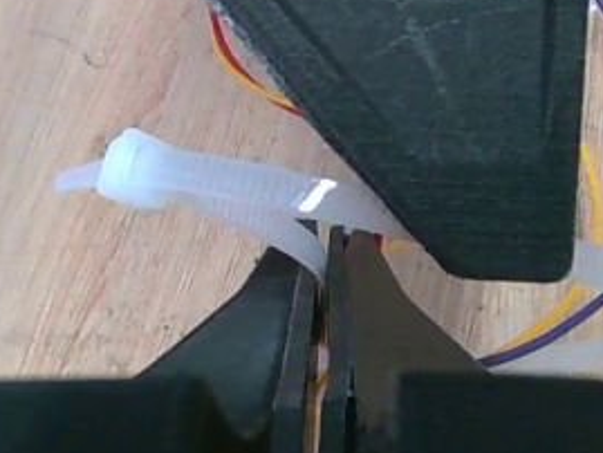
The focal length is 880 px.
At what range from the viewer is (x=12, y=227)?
0.328 metres

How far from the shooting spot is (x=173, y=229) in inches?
10.96

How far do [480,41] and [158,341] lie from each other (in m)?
0.198

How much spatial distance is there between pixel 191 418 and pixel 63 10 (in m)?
0.352

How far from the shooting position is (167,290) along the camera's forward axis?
0.271 meters

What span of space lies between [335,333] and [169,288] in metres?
0.181

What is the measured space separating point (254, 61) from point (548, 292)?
12.9cm

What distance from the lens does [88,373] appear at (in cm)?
27.8

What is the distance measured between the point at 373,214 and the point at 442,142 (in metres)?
0.014

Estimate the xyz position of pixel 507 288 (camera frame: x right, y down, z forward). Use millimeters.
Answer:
(48, 14, 207)

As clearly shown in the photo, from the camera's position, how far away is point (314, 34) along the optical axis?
8.4cm

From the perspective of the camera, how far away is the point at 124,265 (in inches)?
11.26

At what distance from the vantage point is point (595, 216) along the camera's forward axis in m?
0.200

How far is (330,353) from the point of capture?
9.1 cm

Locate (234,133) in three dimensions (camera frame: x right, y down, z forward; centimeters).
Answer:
(-2.1, -3.0, 27.8)

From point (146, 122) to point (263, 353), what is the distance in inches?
8.89

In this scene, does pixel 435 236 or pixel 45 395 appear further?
pixel 435 236

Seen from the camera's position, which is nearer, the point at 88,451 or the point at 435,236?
the point at 88,451

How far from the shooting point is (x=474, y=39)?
8.4 cm

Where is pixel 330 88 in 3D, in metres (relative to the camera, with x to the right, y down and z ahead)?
(0.003, -0.014, 0.085)
